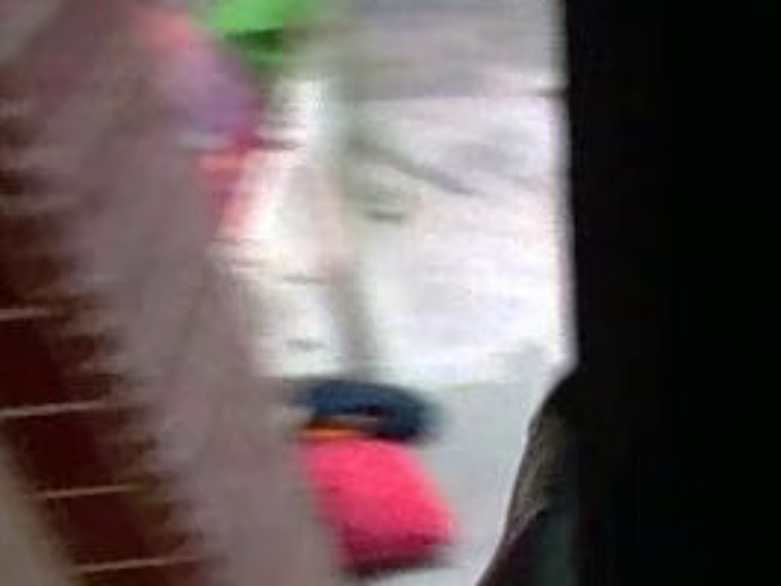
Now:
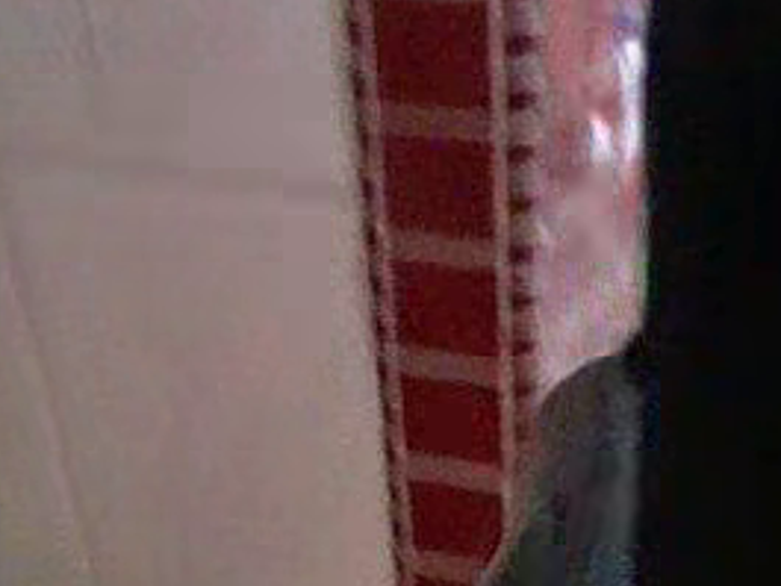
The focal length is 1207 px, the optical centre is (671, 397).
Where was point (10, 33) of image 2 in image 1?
out of view
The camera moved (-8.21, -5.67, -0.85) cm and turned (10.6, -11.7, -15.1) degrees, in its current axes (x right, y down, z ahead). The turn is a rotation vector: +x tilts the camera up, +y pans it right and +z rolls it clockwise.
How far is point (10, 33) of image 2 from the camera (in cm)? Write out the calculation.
In image 1: out of view, so can't triangulate
Depth ≈ 47.8 cm
